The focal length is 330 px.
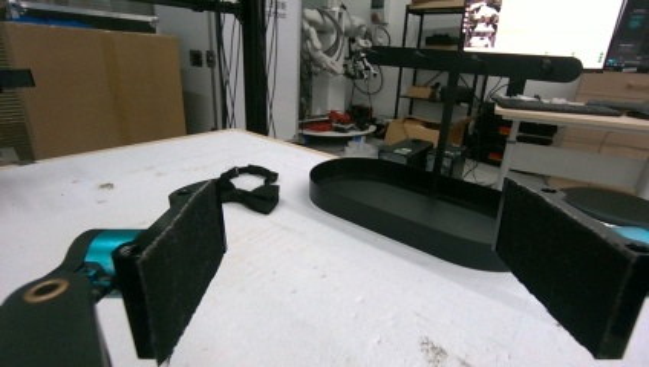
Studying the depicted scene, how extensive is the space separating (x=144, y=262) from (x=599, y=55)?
1.89m

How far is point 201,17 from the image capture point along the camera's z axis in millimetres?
2053

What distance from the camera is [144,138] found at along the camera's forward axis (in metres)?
1.91

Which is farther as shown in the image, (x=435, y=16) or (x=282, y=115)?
(x=435, y=16)

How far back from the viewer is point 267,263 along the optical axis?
1.023 ft

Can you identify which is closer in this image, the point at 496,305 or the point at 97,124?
the point at 496,305

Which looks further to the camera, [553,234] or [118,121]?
[118,121]

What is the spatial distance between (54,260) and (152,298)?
0.33 meters

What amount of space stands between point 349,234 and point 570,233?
0.987 ft

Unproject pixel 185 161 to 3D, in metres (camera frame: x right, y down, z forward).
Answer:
(-0.241, -0.038, 0.578)

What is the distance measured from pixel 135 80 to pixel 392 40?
7.518 feet

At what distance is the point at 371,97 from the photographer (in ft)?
11.53

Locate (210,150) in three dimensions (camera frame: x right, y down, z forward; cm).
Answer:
(-22.0, -6.2, 64.2)

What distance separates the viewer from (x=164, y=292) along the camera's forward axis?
0.07 meters

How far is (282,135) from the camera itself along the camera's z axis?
2680mm

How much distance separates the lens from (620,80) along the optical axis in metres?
1.90

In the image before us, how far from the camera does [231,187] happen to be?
0.45 metres
